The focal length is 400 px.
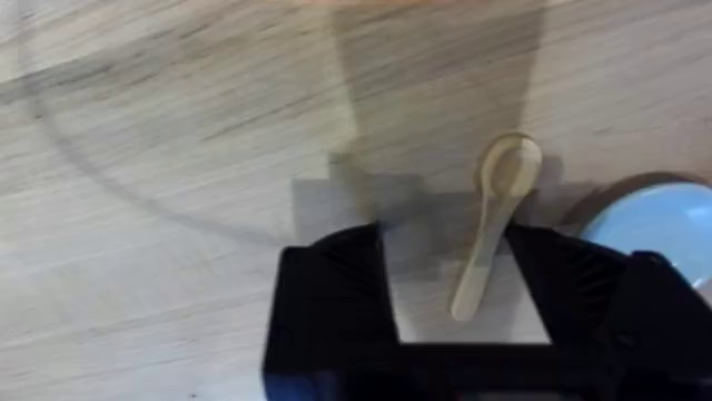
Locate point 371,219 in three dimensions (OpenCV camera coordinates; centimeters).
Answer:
(0.9, 0.8, 20.4)

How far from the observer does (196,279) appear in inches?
8.79

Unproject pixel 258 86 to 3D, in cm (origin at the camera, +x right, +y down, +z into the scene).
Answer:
(-4.0, -5.0, 17.0)

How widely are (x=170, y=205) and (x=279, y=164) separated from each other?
0.060 metres

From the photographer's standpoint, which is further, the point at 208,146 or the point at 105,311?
the point at 105,311

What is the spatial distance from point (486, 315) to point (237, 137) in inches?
6.73

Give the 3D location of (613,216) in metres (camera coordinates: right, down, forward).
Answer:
(0.125, 0.006, 0.194)

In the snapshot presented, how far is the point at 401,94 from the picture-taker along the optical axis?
6.78 inches

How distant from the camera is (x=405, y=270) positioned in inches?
8.69

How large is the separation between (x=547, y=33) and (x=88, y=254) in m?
0.243

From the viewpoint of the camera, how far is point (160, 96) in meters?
0.172

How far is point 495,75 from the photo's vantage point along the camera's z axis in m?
0.169

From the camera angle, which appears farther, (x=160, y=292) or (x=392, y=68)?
(x=160, y=292)

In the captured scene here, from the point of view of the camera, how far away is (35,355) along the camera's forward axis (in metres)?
0.254

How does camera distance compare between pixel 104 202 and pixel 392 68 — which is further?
pixel 104 202

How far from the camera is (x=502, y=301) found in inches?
9.14

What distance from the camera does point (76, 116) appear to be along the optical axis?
0.177 metres

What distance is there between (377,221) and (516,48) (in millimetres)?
98

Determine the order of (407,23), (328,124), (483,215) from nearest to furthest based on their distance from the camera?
(407,23), (328,124), (483,215)

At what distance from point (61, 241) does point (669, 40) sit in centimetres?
29.4

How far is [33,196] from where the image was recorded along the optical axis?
197mm

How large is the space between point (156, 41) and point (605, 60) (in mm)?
182

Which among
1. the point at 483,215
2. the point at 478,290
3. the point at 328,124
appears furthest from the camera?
the point at 478,290
